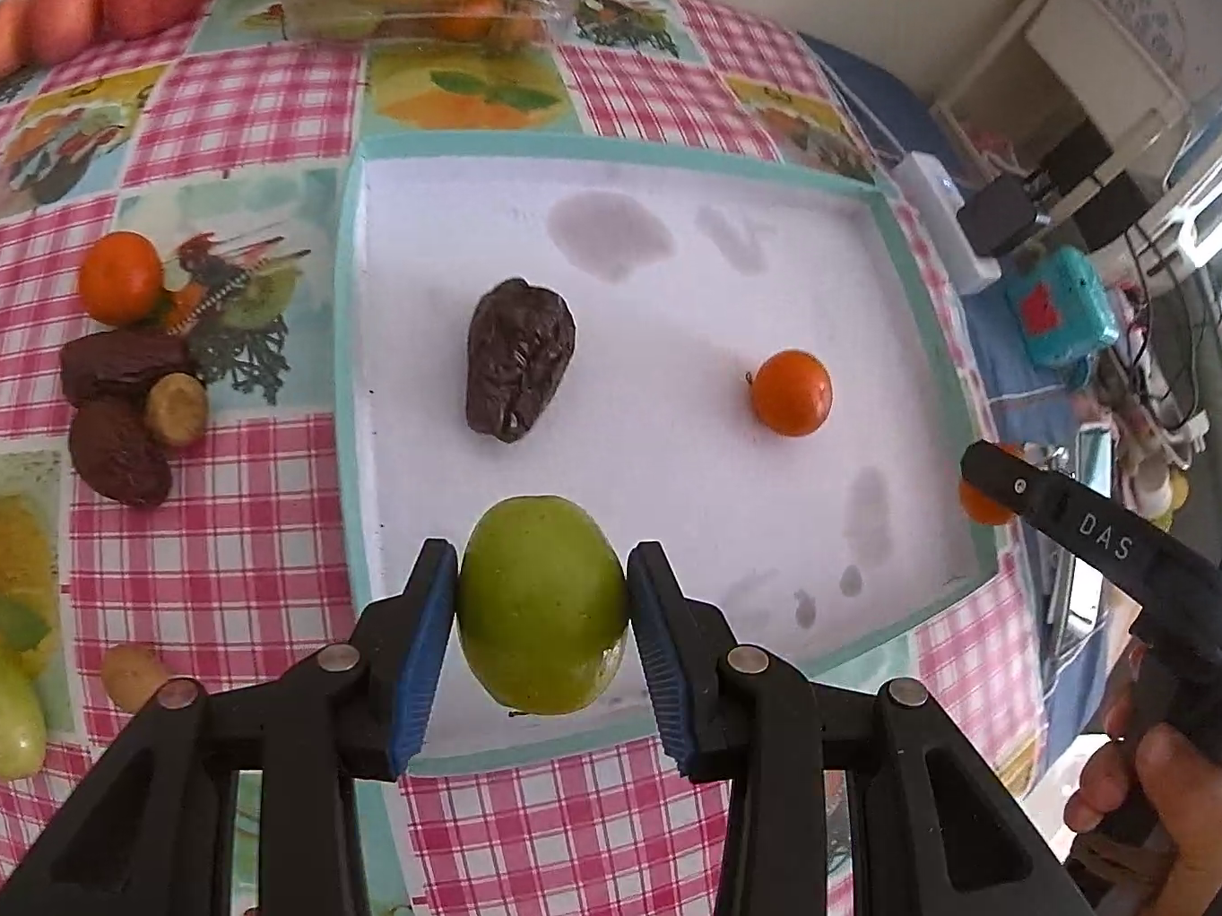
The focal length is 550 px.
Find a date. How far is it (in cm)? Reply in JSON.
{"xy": [520, 372], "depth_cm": 18.6}
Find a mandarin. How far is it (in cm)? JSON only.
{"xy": [792, 393], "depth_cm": 20.5}
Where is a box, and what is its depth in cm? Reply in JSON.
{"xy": [429, 13], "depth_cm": 24.2}
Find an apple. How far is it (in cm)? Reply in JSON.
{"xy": [542, 608], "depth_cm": 10.1}
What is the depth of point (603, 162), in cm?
23.8
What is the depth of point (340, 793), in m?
0.049
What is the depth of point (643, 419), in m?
0.217
